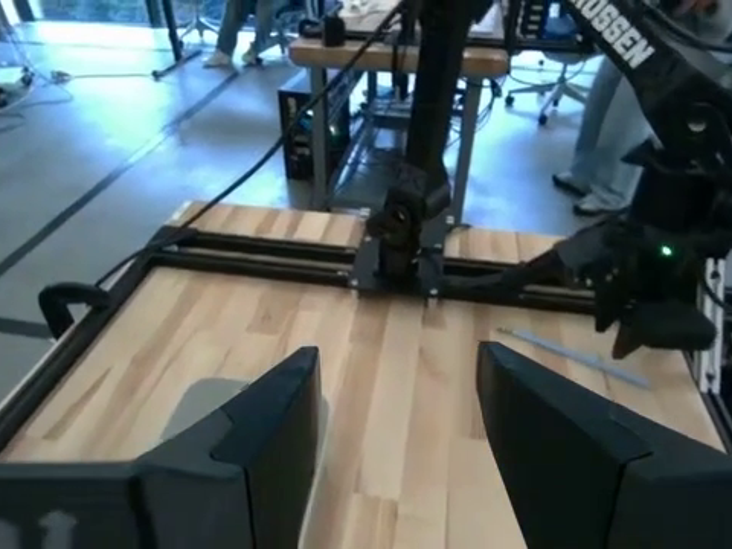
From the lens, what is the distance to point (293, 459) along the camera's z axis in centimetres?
7.8

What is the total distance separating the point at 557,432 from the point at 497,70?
1762mm

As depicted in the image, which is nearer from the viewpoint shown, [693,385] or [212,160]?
[693,385]

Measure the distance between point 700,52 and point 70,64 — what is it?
4.74m

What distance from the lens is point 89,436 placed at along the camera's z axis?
498mm

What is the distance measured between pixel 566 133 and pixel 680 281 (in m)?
3.05

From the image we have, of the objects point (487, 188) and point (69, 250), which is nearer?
point (69, 250)

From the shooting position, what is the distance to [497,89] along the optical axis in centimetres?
363.5

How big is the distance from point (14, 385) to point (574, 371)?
5.493 feet

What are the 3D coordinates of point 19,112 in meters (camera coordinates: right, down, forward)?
(-2.351, -1.100, 3.255)

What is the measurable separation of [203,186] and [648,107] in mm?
2421

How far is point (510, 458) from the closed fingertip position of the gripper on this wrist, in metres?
0.03

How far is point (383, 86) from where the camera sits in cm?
309.0

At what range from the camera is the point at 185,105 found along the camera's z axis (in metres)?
3.41

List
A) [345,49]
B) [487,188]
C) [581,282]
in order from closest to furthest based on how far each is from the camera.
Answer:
1. [581,282]
2. [345,49]
3. [487,188]

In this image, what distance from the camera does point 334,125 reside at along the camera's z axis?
240.1 cm

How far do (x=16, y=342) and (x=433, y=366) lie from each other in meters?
1.69

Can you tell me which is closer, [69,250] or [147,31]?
[69,250]

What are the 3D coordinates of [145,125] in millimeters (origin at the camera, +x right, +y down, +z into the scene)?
(-1423, -959, 3141)

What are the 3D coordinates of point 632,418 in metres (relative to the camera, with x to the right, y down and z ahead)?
(0.038, 0.021, 0.071)

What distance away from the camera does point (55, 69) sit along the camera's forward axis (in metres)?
3.86

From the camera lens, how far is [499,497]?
46.0cm

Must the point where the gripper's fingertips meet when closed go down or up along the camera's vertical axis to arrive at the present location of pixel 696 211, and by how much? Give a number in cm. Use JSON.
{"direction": "up", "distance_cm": 7.4}

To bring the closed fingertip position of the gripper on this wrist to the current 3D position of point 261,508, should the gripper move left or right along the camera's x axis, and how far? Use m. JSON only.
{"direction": "left", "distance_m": 0.020}

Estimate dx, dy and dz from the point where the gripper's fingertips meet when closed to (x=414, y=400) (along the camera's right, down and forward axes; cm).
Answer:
(4.6, 11.9, 43.8)

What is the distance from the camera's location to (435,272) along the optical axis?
68.3cm

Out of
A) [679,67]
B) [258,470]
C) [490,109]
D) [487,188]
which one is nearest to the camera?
[258,470]
